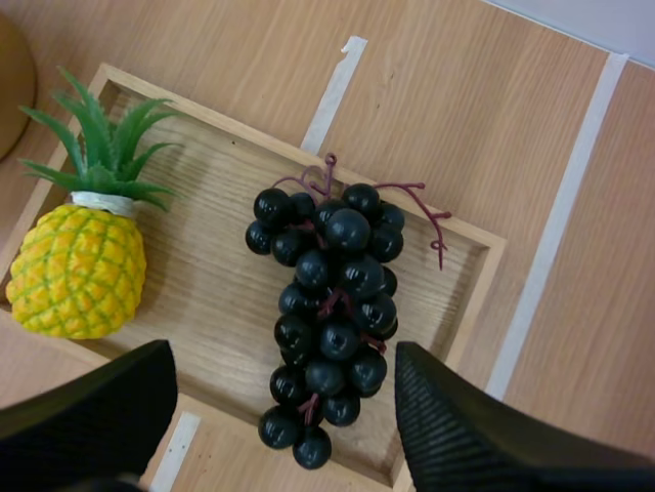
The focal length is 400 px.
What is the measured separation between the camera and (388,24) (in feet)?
0.86

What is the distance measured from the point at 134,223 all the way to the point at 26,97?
0.385ft

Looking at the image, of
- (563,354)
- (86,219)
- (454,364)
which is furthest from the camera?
(563,354)

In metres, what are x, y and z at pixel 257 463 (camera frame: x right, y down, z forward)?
(-0.043, 0.128, 0.236)

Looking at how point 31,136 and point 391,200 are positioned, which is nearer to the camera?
point 391,200

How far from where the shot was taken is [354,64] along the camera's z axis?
25.9 centimetres

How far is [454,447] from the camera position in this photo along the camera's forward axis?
0.07m

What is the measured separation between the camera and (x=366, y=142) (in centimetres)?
25.5

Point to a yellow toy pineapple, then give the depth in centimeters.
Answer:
[77, 257], 18.4 centimeters

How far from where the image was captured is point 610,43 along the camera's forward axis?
0.26 meters

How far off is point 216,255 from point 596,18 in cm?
27.7

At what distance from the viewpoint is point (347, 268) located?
0.604 feet

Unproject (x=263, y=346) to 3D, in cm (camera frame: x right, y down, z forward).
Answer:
(-4.0, 5.8, 23.6)

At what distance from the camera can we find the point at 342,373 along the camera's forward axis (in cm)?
19.6

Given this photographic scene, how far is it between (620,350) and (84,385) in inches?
11.28

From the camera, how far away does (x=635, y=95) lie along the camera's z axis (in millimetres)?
259

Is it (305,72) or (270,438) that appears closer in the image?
(270,438)

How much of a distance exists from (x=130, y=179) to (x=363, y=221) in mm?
127
